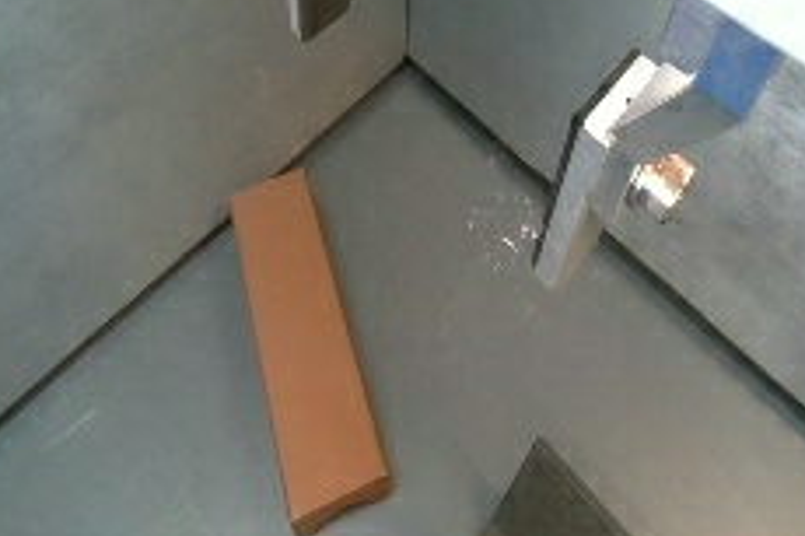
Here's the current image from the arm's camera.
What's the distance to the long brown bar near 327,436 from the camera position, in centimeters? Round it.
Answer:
26 centimeters or so.
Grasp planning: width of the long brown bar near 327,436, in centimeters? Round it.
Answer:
About 4 centimeters across.
